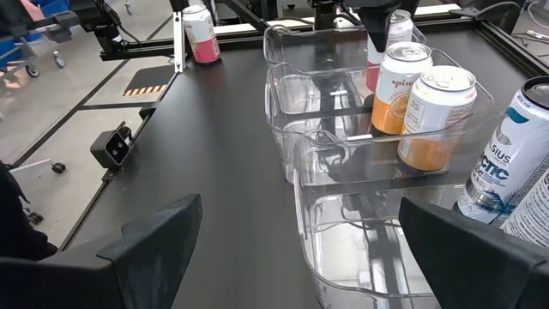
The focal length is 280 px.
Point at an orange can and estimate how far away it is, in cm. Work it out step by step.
Position in the image: (407, 60)
Endpoints: (375, 128), (416, 43)
Size in pixels = sqrt((416 - 375)^2 + (128 - 43)^2) = 94 px
Real size: about 12.8 cm
Depth = focal length * real size / size in pixels = 280 * 12.8 / 94 = 38.1 cm
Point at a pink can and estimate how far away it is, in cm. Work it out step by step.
Position in the image: (197, 17)
Endpoints: (187, 37), (213, 31)
Size in pixels = sqrt((213 - 187)^2 + (37 - 31)^2) = 27 px
Real size: about 6.5 cm
Depth = focal length * real size / size in pixels = 280 * 6.5 / 27 = 67.4 cm
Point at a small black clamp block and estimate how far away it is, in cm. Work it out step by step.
Position in the image: (109, 149)
Endpoints: (103, 132), (125, 159)
Size in pixels = sqrt((125 - 103)^2 + (159 - 132)^2) = 35 px
Real size: about 5.3 cm
Depth = focal length * real size / size in pixels = 280 * 5.3 / 35 = 42.4 cm
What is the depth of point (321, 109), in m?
0.50
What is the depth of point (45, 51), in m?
3.38
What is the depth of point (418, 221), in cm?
9.5
